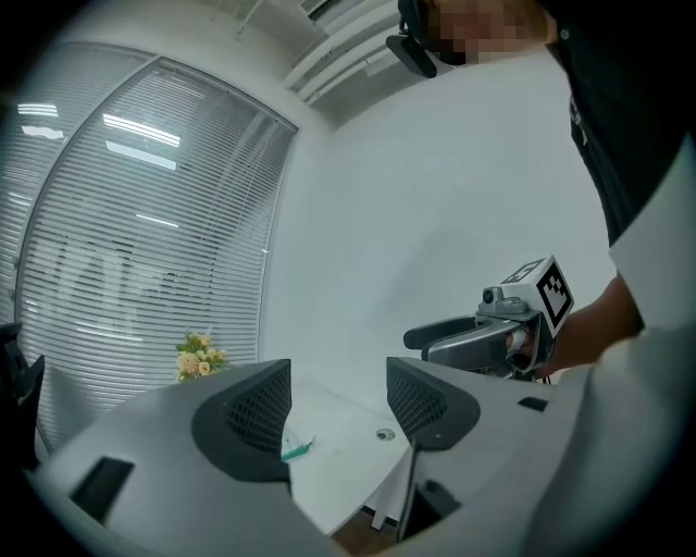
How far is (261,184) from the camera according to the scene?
717mm

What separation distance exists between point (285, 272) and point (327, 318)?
31.6cm

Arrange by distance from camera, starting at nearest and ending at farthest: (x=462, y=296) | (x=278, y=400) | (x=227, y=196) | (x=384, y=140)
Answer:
(x=278, y=400) < (x=462, y=296) < (x=227, y=196) < (x=384, y=140)

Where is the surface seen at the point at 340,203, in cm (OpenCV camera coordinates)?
(-3.4, -43.4, 89.4)

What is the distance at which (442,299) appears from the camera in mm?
523

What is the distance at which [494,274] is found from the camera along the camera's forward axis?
1.398ft

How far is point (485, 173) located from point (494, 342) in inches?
27.88

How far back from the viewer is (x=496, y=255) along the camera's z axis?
42.6cm

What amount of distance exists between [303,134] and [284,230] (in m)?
0.760

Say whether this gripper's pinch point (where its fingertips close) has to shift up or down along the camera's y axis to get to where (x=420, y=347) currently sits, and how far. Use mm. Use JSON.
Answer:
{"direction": "down", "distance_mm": 33}

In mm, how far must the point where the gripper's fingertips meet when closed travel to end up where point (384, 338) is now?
570

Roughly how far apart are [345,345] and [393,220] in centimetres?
61.0

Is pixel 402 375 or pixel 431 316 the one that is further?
pixel 431 316

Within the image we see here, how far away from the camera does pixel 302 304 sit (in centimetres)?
85.6

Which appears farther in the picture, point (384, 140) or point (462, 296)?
point (384, 140)

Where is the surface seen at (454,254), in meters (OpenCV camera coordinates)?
(0.377, -0.089, 0.515)

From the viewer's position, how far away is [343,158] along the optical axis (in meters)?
0.956

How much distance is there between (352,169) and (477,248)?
0.809 m

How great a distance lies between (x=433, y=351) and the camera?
11.8 centimetres

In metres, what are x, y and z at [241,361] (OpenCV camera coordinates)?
(-0.458, 0.362, 0.602)

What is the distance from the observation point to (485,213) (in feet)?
1.491

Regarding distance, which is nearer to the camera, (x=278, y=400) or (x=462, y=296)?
(x=278, y=400)

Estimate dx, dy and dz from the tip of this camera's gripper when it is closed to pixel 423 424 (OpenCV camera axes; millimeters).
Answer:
(27, 13, -54)

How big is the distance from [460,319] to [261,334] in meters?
0.756

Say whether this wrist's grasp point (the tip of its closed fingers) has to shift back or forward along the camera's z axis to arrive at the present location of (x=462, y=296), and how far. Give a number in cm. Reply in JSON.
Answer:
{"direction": "forward", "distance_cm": 37.1}

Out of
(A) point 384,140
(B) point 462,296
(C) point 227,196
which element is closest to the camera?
(B) point 462,296

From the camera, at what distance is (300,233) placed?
87.5 centimetres
